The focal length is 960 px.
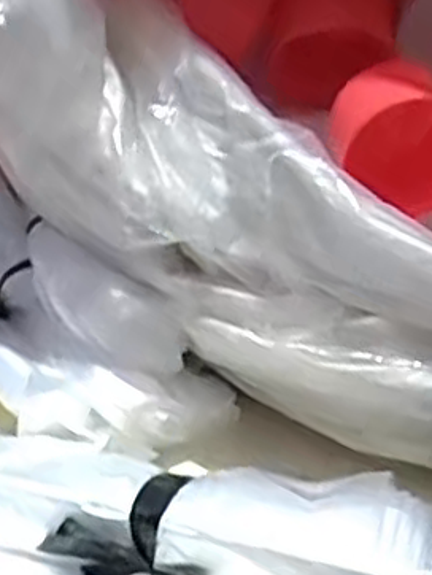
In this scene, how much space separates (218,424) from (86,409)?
0.303ft

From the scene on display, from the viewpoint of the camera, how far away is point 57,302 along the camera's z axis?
61.1 cm

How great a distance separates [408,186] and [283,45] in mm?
161

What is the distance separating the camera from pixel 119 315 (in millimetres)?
596

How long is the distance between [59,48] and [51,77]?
17 millimetres

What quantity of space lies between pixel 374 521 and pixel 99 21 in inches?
12.59

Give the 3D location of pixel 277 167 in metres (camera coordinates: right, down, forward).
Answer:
(0.035, -0.068, 0.547)

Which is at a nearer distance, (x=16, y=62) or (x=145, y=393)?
(x=16, y=62)

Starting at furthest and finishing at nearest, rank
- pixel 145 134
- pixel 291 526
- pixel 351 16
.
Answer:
pixel 351 16
pixel 145 134
pixel 291 526

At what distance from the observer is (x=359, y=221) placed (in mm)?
533

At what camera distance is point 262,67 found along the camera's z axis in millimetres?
712

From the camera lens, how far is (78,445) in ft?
1.956

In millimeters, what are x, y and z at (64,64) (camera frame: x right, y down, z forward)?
(-82, -121, 531)

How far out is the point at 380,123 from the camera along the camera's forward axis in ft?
1.814

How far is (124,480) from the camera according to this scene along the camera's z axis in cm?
55.2

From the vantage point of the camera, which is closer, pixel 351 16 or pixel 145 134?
pixel 145 134

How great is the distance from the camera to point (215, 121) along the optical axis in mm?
567

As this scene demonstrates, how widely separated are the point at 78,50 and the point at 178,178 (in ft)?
0.293

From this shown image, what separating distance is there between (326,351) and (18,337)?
0.229 meters

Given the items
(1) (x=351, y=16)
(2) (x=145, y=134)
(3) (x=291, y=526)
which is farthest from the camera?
(1) (x=351, y=16)

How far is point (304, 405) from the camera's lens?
606 mm

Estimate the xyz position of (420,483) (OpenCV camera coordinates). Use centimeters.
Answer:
(13.4, 12.8, 61.5)

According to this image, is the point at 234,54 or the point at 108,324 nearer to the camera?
the point at 108,324
